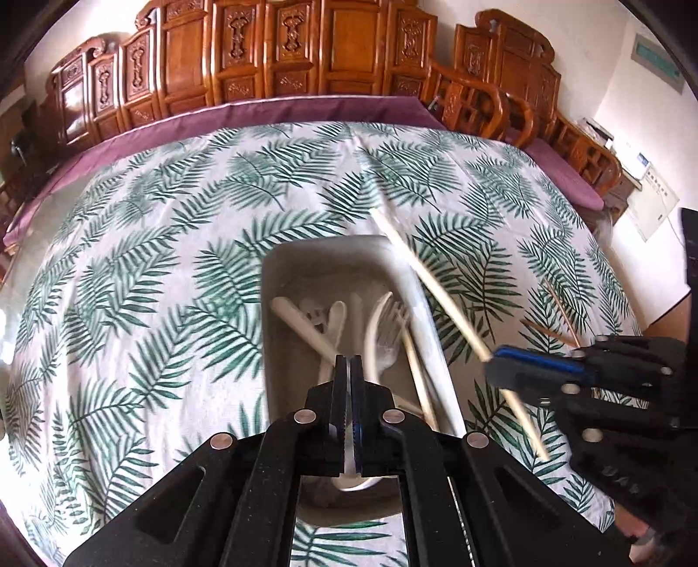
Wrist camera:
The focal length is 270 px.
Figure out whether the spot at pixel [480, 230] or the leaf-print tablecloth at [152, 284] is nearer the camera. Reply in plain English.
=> I'd say the leaf-print tablecloth at [152, 284].
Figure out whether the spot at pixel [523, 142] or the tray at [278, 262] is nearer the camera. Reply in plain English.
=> I'd say the tray at [278, 262].
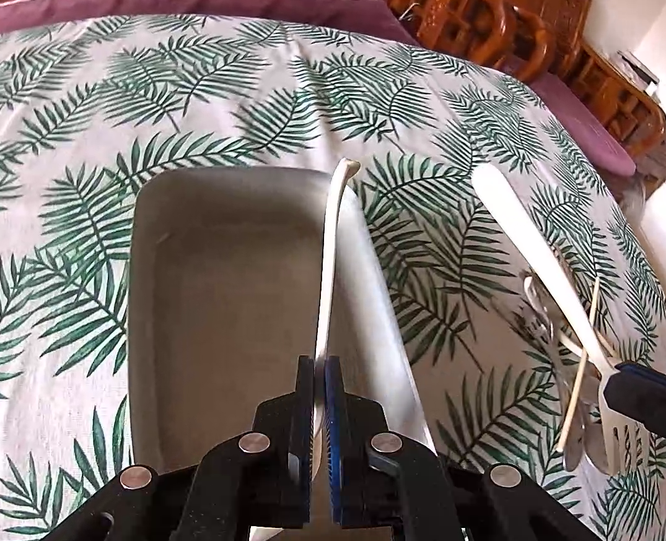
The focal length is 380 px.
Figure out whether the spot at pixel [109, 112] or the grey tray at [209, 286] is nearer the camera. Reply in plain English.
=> I'd say the grey tray at [209, 286].
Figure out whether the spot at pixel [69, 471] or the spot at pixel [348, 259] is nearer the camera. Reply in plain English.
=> I'd say the spot at pixel [69, 471].
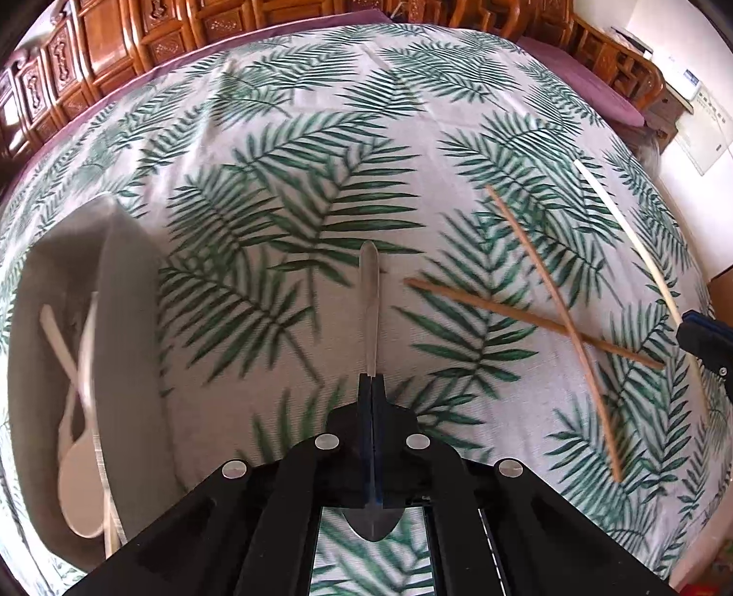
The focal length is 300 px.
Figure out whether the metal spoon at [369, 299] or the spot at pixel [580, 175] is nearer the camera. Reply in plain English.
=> I'd say the metal spoon at [369, 299].
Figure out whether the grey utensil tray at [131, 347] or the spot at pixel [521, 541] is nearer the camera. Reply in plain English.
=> I'd say the spot at pixel [521, 541].
